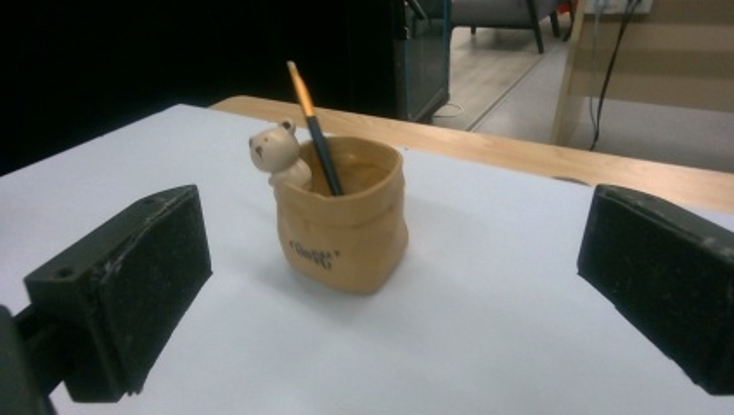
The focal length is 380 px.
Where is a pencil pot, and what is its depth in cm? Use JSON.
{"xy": [343, 232], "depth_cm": 20.6}
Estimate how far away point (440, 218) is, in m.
0.293
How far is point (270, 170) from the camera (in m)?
0.205
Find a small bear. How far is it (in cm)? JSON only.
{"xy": [274, 144], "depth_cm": 20.0}
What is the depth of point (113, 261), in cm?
6.1
